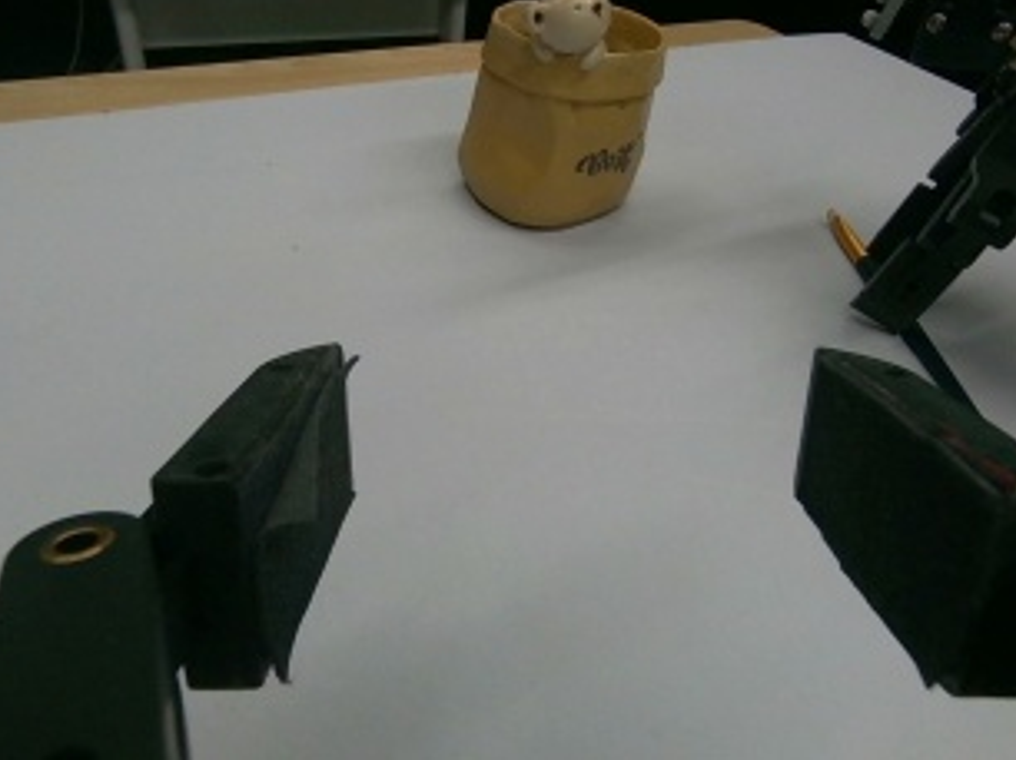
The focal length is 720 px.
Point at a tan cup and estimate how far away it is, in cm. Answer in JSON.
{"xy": [556, 124], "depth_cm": 29.1}
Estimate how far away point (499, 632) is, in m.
0.18
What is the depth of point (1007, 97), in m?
0.25
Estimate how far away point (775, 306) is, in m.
0.31
